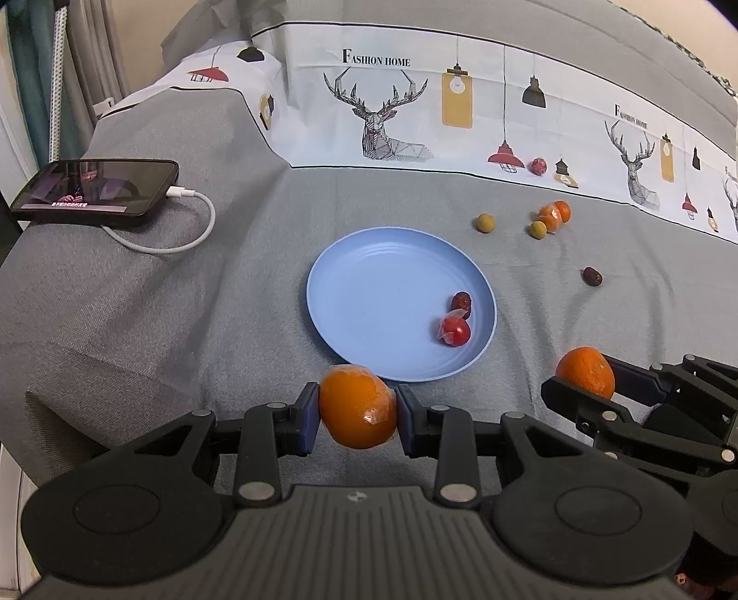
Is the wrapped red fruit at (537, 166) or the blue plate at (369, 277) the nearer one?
The blue plate.
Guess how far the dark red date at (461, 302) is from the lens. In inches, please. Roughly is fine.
14 inches.
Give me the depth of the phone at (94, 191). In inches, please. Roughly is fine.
8 inches.
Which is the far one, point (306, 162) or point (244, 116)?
Point (306, 162).
